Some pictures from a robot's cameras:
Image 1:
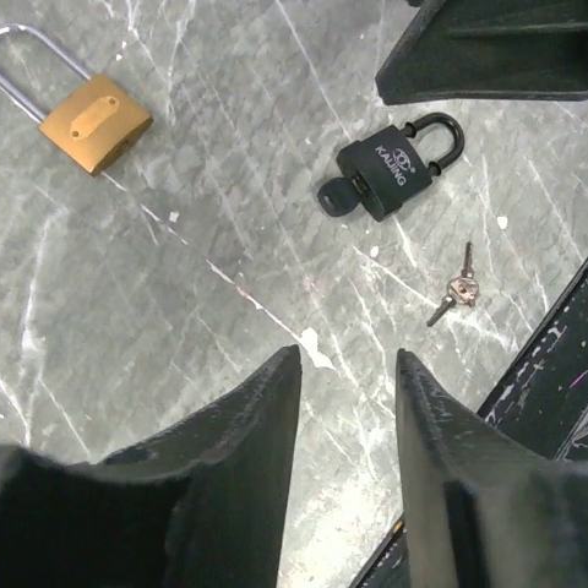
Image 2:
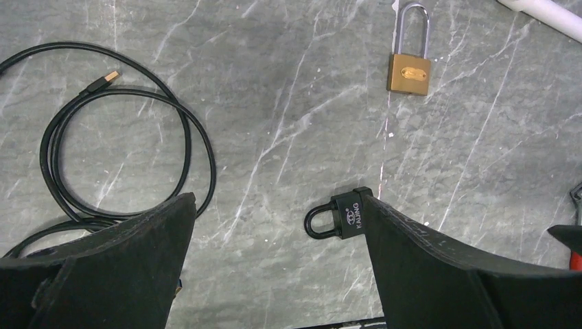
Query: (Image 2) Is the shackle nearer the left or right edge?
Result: Right
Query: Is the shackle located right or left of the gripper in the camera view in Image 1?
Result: Left
